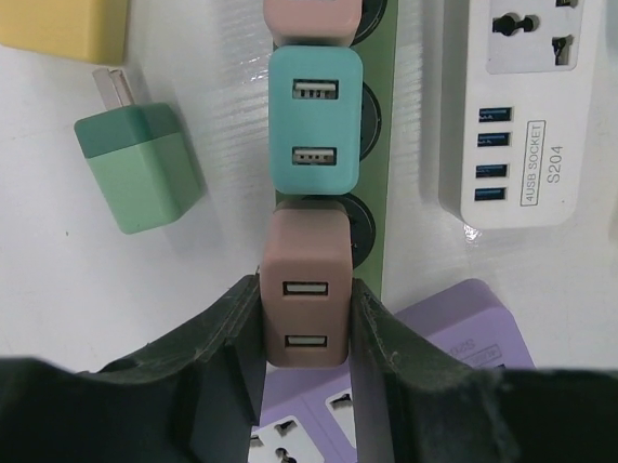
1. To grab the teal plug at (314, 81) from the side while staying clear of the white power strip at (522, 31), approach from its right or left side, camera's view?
left
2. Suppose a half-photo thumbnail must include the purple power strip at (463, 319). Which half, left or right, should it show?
right
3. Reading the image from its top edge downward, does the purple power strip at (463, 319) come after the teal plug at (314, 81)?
yes
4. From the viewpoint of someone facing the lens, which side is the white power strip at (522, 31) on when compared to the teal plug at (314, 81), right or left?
left
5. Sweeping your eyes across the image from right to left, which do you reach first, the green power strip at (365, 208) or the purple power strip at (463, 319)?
the purple power strip
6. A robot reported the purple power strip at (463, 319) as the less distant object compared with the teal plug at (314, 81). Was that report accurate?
no
